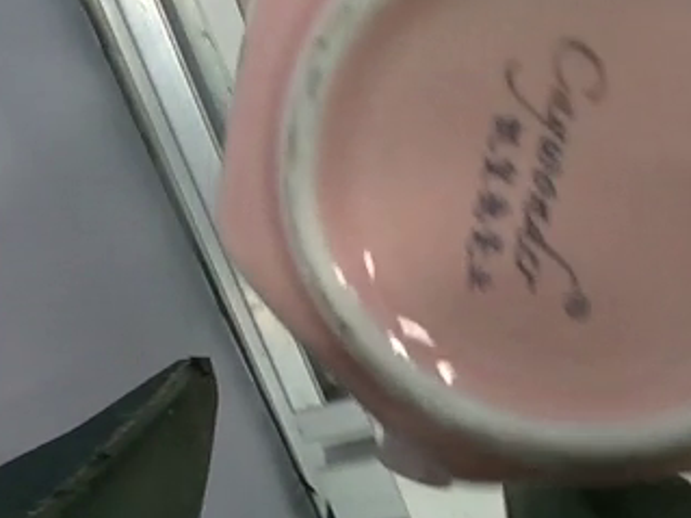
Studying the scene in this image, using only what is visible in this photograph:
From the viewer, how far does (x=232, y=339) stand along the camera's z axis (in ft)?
0.82

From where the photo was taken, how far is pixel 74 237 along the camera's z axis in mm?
205

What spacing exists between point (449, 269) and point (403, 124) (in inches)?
0.50

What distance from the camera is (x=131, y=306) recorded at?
0.22 metres

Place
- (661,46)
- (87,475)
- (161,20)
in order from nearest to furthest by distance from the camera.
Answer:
1. (661,46)
2. (87,475)
3. (161,20)

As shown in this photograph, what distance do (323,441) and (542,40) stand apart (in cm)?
18.4

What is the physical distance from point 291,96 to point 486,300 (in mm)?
23

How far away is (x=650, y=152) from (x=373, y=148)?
0.070ft

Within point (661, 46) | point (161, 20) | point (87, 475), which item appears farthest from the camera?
point (161, 20)

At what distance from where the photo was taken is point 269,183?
2.90 inches

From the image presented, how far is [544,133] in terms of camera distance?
0.07 m

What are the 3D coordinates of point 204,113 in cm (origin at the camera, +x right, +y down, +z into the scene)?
(-3.4, -3.5, 21.2)

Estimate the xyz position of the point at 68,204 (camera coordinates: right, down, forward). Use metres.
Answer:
(-0.066, -0.013, 0.206)

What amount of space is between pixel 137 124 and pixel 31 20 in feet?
0.12

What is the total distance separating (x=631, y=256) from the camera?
2.64 inches

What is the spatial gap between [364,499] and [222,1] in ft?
0.44

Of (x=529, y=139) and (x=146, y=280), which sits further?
(x=146, y=280)

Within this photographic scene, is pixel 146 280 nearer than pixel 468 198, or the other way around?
pixel 468 198

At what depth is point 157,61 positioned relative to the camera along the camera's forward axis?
21.3 centimetres

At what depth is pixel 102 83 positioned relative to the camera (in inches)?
9.07

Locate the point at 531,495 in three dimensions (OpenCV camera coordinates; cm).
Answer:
(2.5, 3.1, 11.2)

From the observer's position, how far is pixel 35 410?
0.18 metres
